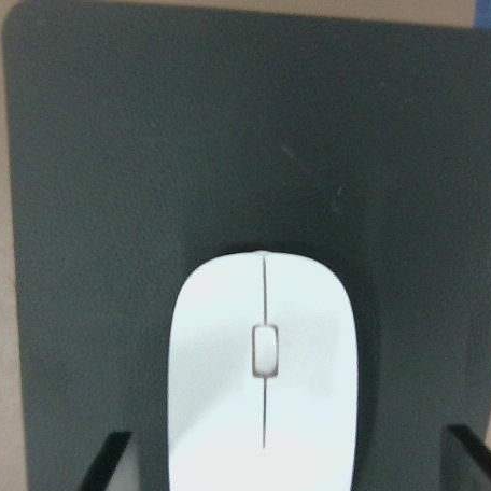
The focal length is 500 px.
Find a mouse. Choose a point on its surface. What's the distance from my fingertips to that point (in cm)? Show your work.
Where the fingertips would meet: at (286, 442), depth ~ 16.0 cm
Mouse: at (262, 355), depth ~ 14.6 cm
Forward = object depth - fingertip depth = 14.6 - 16.0 = -1.4 cm
Right of the fingertips ~ -0.8 cm
Down from the fingertips ~ -3.1 cm
Total distance = sqrt(forward**2 + right**2 + down**2) = sqrt((-1.4)**2 + (-0.8)**2 + (-3.1)**2) = 3.5 cm
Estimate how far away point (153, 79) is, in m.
0.147
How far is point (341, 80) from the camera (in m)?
0.150
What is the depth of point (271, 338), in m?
0.145
